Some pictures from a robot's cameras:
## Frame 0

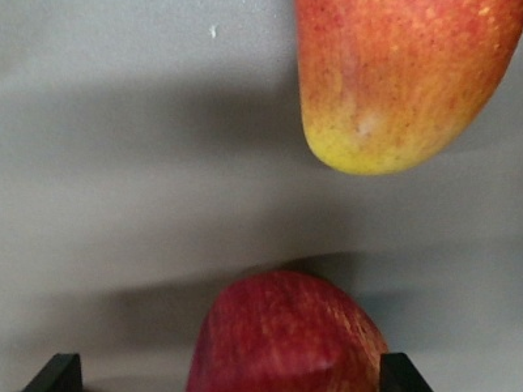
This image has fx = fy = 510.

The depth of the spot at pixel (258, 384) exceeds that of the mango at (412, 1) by 32 mm.
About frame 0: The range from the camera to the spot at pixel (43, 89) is 168 mm.
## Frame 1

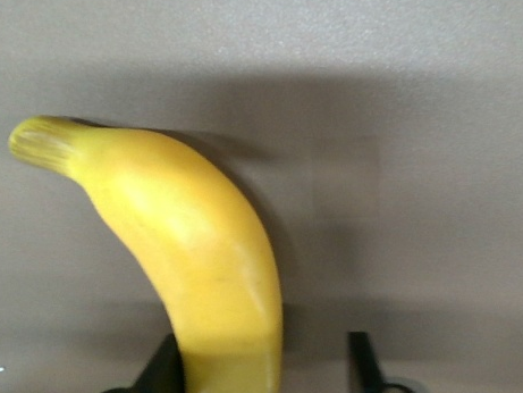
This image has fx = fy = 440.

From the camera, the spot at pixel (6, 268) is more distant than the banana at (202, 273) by 41 mm.
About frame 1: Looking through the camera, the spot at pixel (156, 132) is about 152 mm away.
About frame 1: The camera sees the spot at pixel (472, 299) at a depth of 157 mm.
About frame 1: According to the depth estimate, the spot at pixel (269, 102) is 145 mm from the camera.
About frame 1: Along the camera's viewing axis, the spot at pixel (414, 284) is 158 mm out.
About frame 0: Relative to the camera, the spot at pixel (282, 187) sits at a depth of 182 mm.
